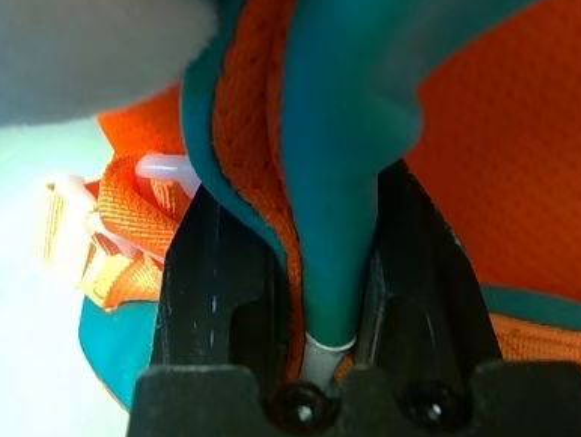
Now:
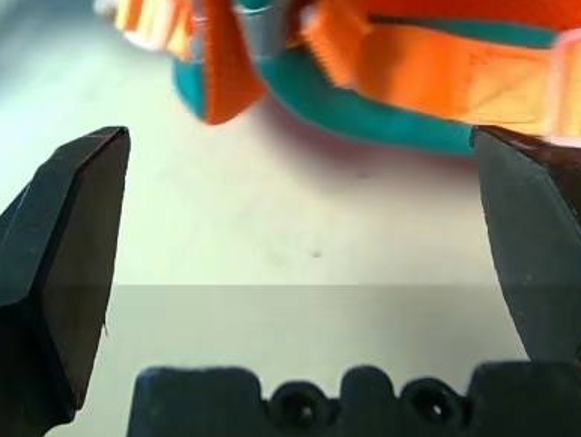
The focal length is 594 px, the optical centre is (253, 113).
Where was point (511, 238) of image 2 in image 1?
on the gripper
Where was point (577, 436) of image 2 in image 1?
on the gripper
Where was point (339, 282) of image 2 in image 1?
out of view
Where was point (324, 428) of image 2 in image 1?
on the gripper
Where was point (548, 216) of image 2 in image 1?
on the gripper
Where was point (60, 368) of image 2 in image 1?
on the gripper
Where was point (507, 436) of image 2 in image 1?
on the gripper
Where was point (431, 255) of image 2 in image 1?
out of view
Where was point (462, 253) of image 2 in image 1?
out of view
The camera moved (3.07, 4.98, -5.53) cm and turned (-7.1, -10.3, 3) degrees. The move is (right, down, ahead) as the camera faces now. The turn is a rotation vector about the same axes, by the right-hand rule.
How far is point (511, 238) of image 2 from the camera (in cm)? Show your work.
Same point in image 1: it moves with the camera, so can't triangulate
Depth ≈ 10.6 cm
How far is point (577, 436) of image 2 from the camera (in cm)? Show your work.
Same point in image 1: it moves with the camera, so can't triangulate
Depth ≈ 5.7 cm
